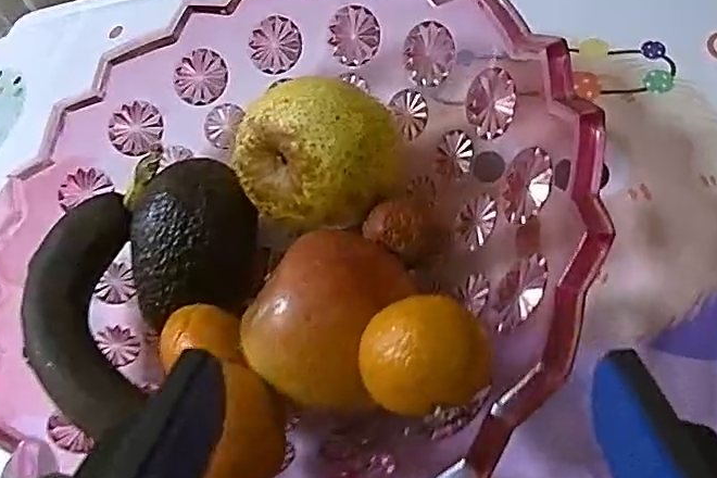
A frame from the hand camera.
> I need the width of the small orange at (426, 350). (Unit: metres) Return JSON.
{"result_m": 0.039}
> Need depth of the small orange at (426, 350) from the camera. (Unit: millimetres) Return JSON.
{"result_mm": 187}
